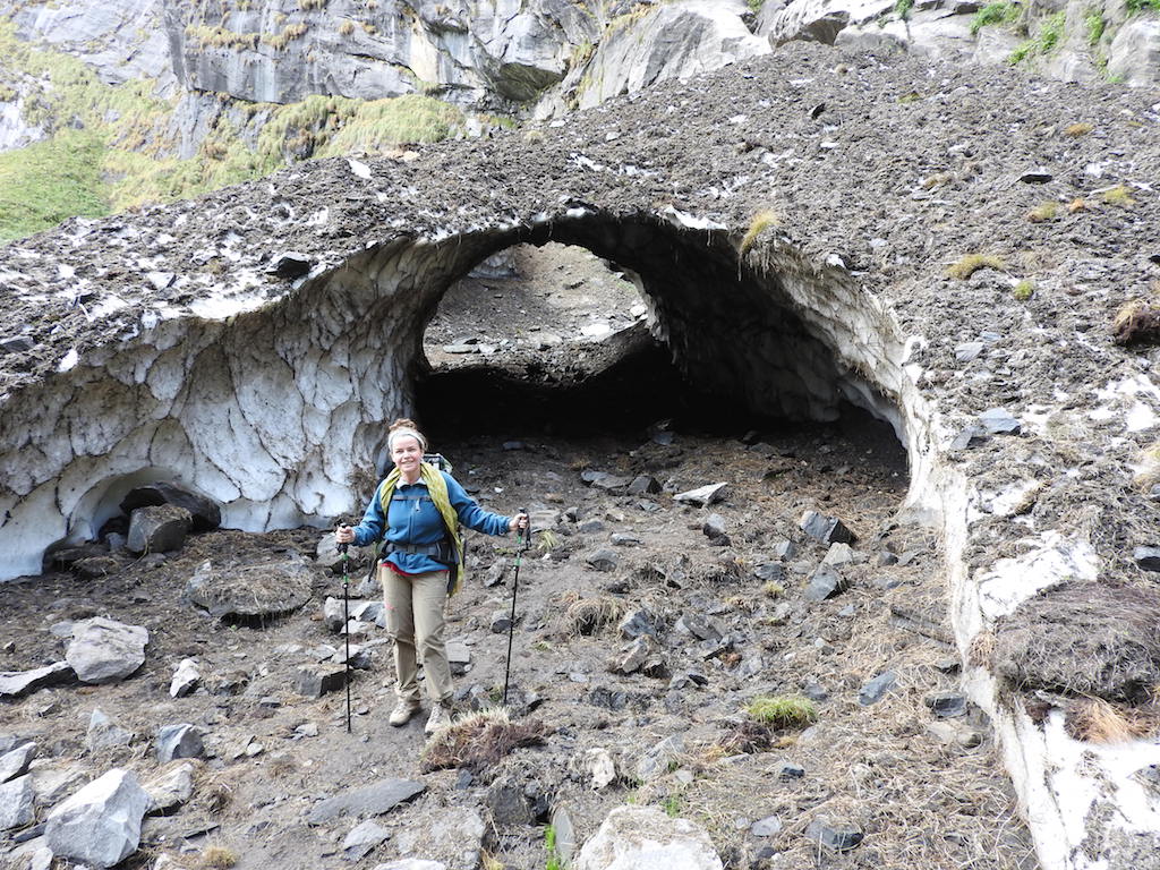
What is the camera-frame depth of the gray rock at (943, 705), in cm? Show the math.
Edge pixels: (925, 705), (966, 700)
Physical size parallel to the image plane ≈ 22.6 cm
Size in the image = √((966 - 925)² + (705 - 700)²) = 41 px
Focal length ≈ 740 px
Depth = focal length · physical size / size in the image = 740 · 22.6 / 41 = 407.9 cm
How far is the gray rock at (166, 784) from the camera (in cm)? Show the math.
Edge pixels: (193, 762), (147, 814)
Physical size parallel to the image plane ≈ 36.0 cm
Size in the image = √((193 - 147)² + (814 - 762)²) = 69 px
Depth = focal length · physical size / size in the image = 740 · 36.0 / 69 = 386.1 cm
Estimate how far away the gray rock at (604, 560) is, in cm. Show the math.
Edge pixels: (585, 560), (618, 560)
Physical size parallel to the image plane ≈ 31.3 cm
Size in the image = 618 - 585 = 33 px
Depth = focal length · physical size / size in the image = 740 · 31.3 / 33 = 701.9 cm
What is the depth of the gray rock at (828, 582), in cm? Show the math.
Edge pixels: (805, 586), (848, 586)
Physical size parallel to the image plane ≈ 35.5 cm
Size in the image = 848 - 805 = 43 px
Depth = focal length · physical size / size in the image = 740 · 35.5 / 43 = 610.9 cm
